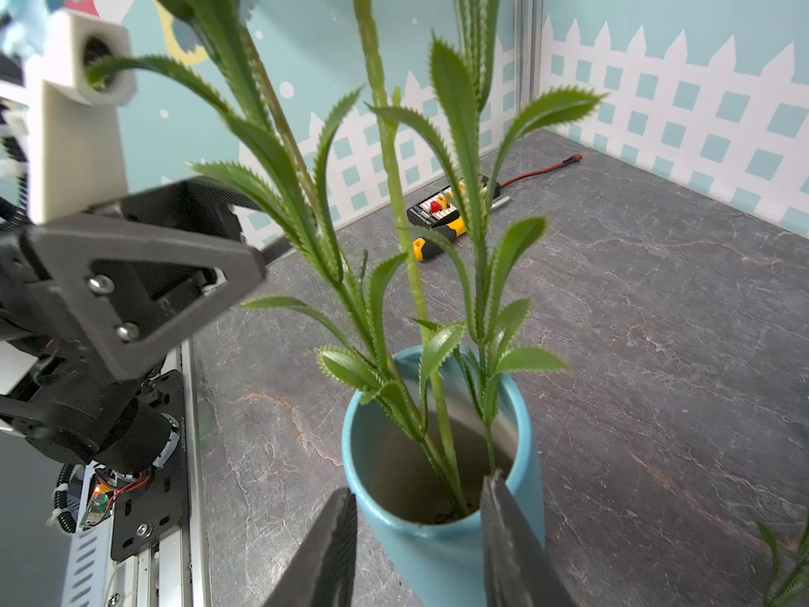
Prompt: In the end effector frame, what up/down move lines me up with the blue vase? Give it in inches.
Response: 1.3 inches down

Prompt: Please tell me the depth of the blue vase as seen from the camera. Give it in inches.
Response: 4.7 inches

Prompt: Which direction and how far sideways to align the fingertips with the blue vase? Give it in inches.
Response: 0.3 inches to the right

